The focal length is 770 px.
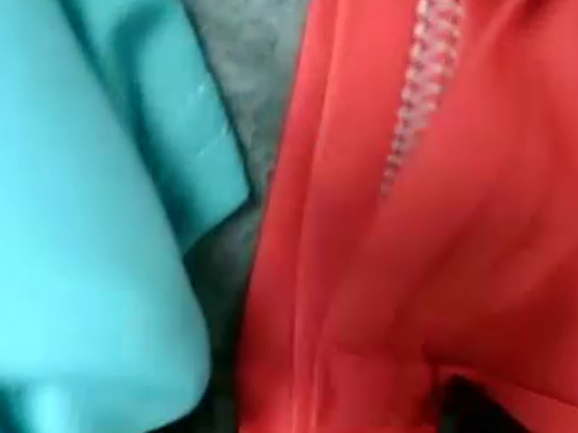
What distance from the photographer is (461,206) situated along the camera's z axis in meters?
0.104

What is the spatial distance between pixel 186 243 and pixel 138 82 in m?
0.025

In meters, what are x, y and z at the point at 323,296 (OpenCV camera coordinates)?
(0.005, 0.012, 0.112)

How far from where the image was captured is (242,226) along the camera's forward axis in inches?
4.65

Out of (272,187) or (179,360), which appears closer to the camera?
(179,360)

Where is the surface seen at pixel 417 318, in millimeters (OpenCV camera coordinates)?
(19, 15, 114)

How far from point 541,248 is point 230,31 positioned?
2.08 inches

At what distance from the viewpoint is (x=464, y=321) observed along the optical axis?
4.56 inches

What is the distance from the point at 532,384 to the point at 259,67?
0.211ft

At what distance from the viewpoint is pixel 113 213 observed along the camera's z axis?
0.268 ft

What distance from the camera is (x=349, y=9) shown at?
0.098 metres

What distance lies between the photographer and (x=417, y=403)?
0.386ft

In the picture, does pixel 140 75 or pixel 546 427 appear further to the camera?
pixel 546 427

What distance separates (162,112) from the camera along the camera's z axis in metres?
0.103

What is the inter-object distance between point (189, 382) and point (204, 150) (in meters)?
0.035

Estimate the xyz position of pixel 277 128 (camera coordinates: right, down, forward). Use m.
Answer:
(-0.002, -0.013, 0.113)

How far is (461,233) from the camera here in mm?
107

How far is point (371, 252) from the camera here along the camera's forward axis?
0.352 feet

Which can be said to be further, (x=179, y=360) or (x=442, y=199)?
(x=442, y=199)

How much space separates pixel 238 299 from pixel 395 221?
31mm

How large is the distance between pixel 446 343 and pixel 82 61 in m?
0.067
